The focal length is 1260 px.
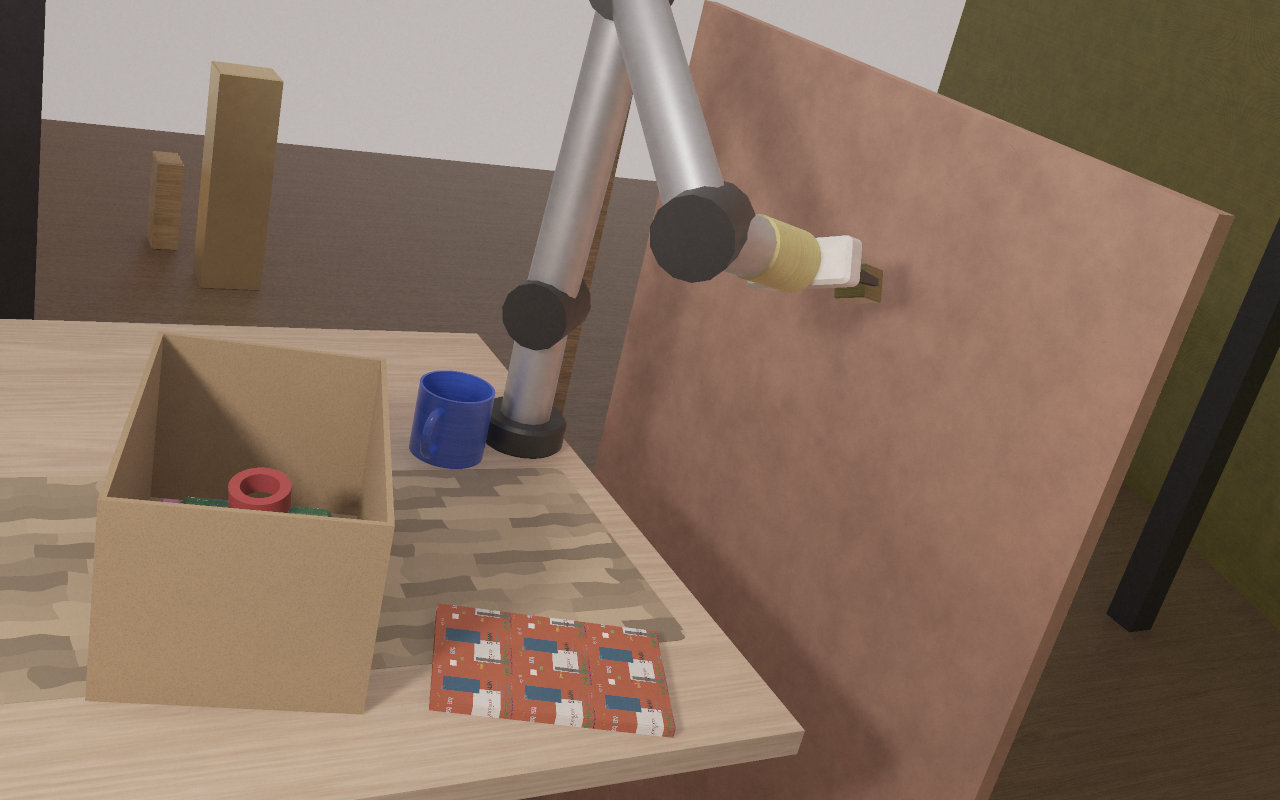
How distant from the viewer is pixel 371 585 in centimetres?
92.9

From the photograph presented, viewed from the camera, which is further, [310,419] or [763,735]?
[310,419]

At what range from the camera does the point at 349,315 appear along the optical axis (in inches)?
153.26

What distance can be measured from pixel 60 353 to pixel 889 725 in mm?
1001

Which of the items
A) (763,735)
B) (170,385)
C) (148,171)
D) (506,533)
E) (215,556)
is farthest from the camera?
(148,171)

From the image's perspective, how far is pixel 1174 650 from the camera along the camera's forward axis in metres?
3.119

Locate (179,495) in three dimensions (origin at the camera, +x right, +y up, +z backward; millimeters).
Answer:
(-433, -90, -1188)

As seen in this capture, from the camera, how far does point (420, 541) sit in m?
1.224

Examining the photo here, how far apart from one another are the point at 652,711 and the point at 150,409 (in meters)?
0.499

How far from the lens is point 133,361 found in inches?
56.56

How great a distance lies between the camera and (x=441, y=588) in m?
1.159

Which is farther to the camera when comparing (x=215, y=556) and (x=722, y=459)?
(x=722, y=459)

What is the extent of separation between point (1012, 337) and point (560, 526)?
48.9 cm

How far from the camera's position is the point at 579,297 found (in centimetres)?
140.4

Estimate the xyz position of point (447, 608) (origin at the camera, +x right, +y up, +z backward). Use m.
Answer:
(-0.170, -0.184, -1.116)

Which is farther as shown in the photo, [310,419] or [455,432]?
[455,432]

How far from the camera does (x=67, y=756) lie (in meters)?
0.871

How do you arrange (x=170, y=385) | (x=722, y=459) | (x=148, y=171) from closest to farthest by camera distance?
(x=170, y=385), (x=722, y=459), (x=148, y=171)

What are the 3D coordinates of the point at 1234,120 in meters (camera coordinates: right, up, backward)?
(1.785, 0.839, -3.794)

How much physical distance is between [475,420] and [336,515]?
0.198 meters

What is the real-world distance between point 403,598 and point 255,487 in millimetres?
168

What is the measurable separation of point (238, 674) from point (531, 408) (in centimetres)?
55.5

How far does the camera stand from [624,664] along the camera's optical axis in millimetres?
1099
